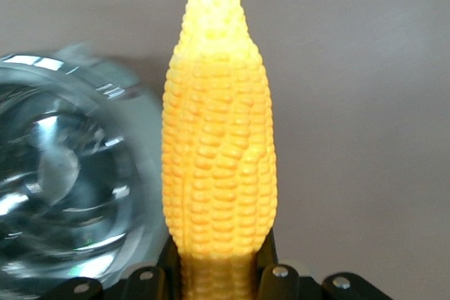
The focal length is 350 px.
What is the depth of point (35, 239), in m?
0.374
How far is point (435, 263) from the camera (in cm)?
44.8
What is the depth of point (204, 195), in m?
0.119
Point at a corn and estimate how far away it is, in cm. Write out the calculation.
Position in the image: (218, 140)
Edges: (162, 148), (274, 148)
Size in the image = 274 - 162 = 112 px
Physical size ~ 4.0 cm
Distance = focal length * physical size / size in the image = 350 * 4.0 / 112 = 12.5 cm
